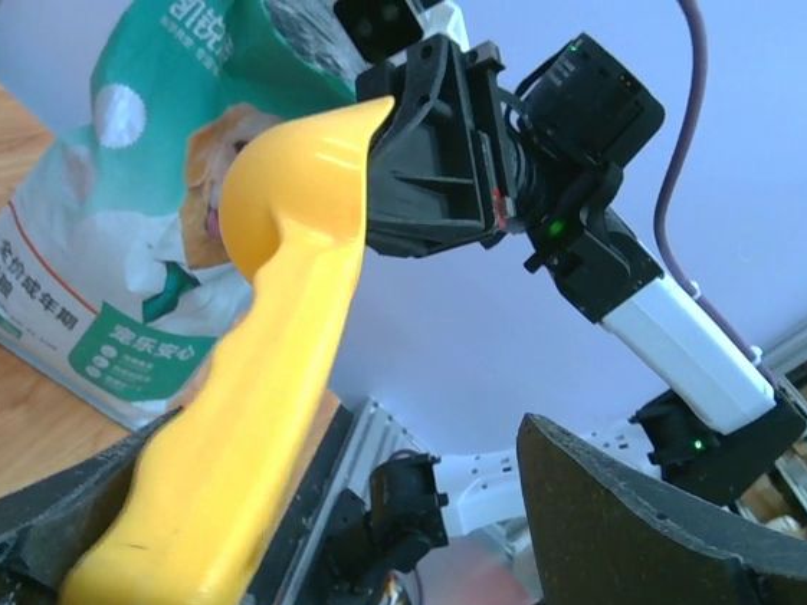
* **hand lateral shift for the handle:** Left: 2.6 cm.
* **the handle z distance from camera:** 8.4 cm.
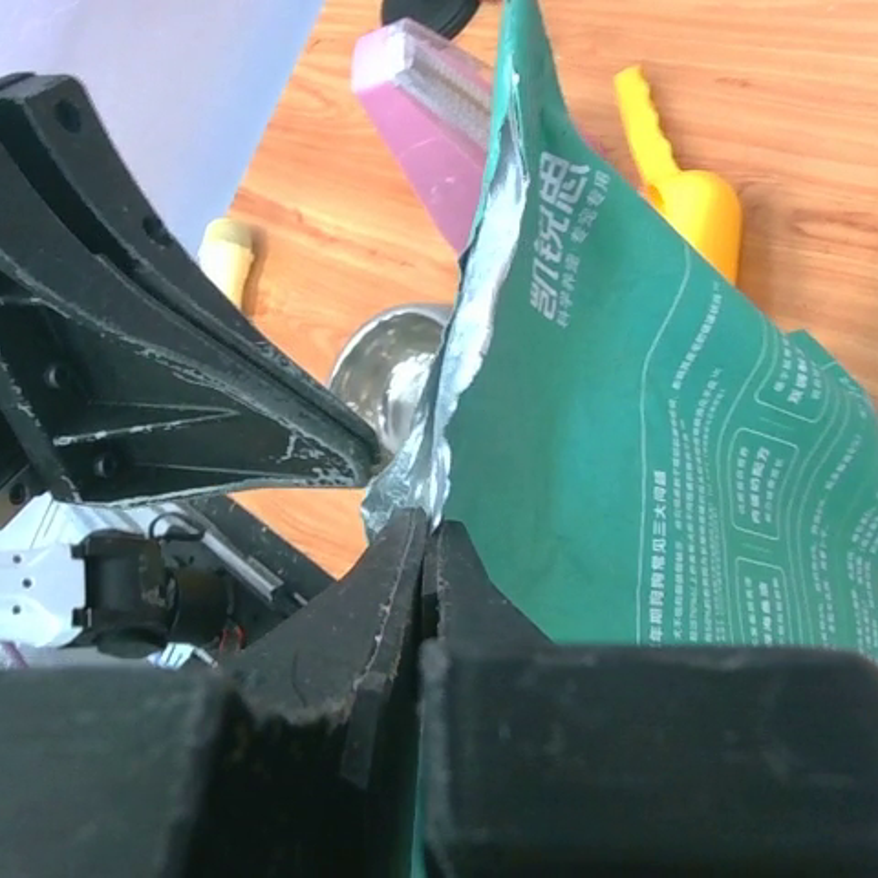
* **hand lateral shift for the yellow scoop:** Right: 14.2 cm.
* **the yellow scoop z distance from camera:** 46.3 cm.
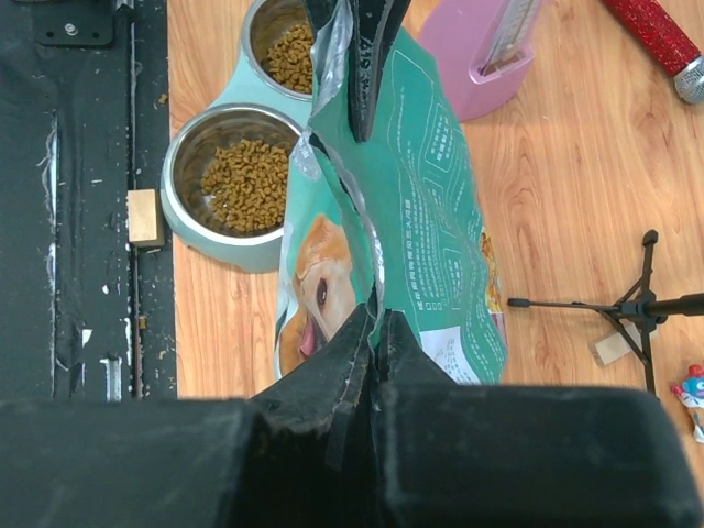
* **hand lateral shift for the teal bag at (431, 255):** Right: 2.1 cm.
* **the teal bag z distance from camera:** 21.4 cm.
